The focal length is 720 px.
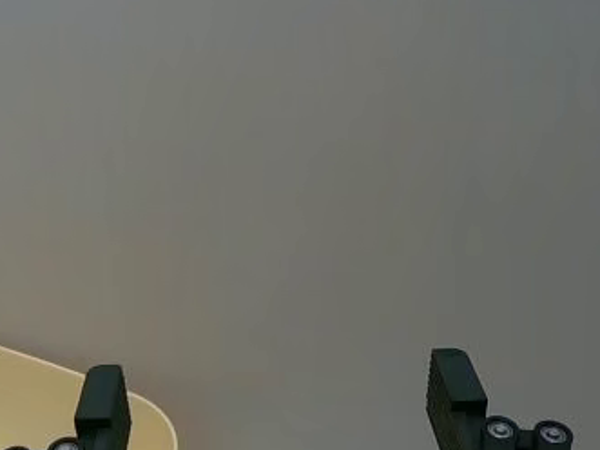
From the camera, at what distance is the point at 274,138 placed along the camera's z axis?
1.107ft

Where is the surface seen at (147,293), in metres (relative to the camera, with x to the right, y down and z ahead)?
(-0.082, 0.036, 0.379)

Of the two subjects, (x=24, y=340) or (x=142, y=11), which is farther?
(x=24, y=340)

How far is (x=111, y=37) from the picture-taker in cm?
34.4

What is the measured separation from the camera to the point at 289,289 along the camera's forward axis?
0.356 meters

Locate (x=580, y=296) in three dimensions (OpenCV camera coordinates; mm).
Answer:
(124, 32, 319)

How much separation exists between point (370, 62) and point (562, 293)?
133 mm

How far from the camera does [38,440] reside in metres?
0.391

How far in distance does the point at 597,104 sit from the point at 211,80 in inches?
6.69

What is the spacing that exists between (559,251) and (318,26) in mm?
145

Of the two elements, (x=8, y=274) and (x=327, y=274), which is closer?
(x=327, y=274)

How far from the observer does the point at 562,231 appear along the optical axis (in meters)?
0.315

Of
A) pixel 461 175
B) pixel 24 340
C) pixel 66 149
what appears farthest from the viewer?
pixel 24 340

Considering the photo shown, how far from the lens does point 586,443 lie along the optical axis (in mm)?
335

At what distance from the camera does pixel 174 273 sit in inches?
14.62

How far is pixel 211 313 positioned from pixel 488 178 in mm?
155

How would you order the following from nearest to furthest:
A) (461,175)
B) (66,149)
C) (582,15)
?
(582,15) → (461,175) → (66,149)

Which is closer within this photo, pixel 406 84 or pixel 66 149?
pixel 406 84

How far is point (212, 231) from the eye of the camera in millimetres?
359

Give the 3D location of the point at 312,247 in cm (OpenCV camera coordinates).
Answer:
(0.6, 1.1, 34.7)

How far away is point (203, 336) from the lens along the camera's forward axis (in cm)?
37.7

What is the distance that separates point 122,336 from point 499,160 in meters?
0.220

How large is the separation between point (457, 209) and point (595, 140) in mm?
63
